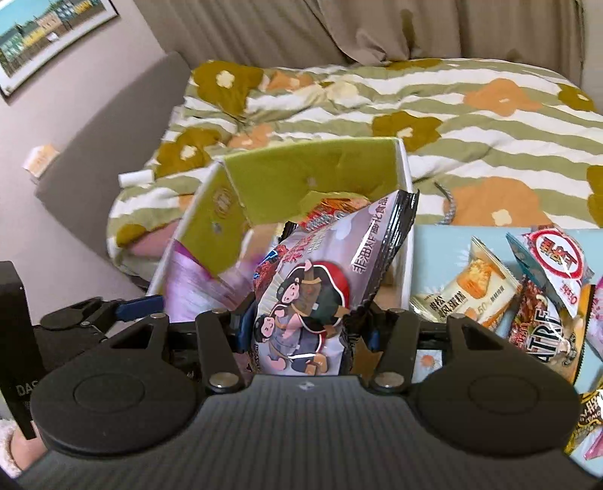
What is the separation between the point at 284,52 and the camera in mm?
1227

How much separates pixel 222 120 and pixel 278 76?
11.92 inches

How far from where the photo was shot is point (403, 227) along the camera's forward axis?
11.4 centimetres

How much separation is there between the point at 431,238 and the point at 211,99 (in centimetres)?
105.8

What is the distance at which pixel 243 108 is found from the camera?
103.4 cm

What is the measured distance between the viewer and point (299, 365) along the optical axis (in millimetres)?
100

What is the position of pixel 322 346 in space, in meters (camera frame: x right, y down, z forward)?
(0.006, 0.043, 0.101)

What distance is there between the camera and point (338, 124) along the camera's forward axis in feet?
2.789

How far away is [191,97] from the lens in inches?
41.67

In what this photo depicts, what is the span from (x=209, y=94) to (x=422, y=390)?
1.227m

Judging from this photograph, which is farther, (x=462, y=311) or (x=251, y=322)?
(x=462, y=311)

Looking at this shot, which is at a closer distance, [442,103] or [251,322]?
[251,322]

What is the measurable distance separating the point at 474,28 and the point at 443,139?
79.4 centimetres

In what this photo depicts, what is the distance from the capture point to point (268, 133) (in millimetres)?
960

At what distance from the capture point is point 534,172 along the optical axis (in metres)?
0.521

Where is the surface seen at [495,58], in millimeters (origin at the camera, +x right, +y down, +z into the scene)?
(879, -813, 883)

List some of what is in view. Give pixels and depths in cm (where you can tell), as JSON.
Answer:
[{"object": "pale blue tabletop", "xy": [445, 241], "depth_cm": 33.2}, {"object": "grey cartoon packet", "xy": [305, 298], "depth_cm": 11.0}, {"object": "red circle", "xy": [554, 264]}, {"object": "cream cake packet", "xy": [471, 290], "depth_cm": 23.5}]
